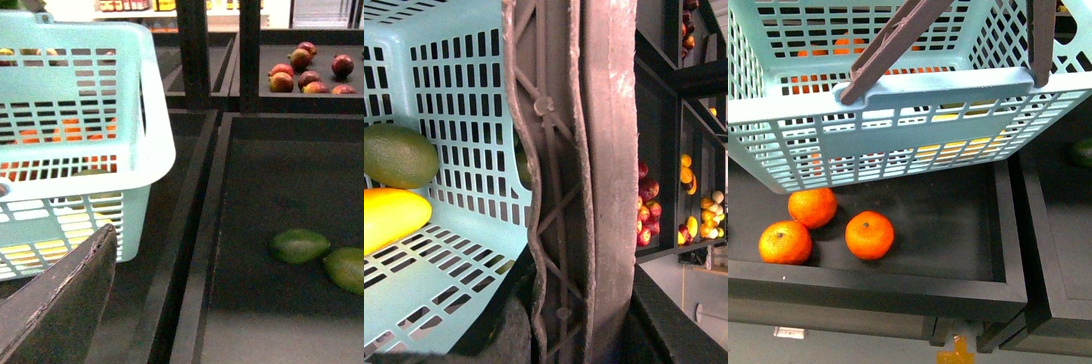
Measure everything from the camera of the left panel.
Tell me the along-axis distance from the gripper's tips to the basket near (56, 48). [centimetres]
36.8
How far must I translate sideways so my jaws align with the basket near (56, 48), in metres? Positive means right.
-0.226
